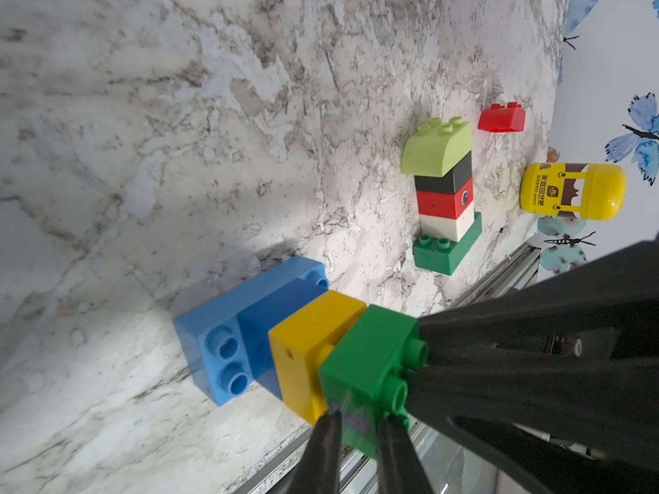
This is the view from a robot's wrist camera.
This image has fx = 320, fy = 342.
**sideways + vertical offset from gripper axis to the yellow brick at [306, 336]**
The gripper is lined up with the yellow brick at [306, 336] once it moves 1.4 centimeters left and 1.9 centimeters up.

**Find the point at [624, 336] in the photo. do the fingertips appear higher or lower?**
In the photo, the fingertips appear lower than the point at [624, 336].

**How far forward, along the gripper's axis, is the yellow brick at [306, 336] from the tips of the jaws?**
The gripper's remaining advance to be level with the yellow brick at [306, 336] is 1.5 centimeters.

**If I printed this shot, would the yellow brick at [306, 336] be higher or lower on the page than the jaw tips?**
In the shot, the yellow brick at [306, 336] appears higher than the jaw tips.

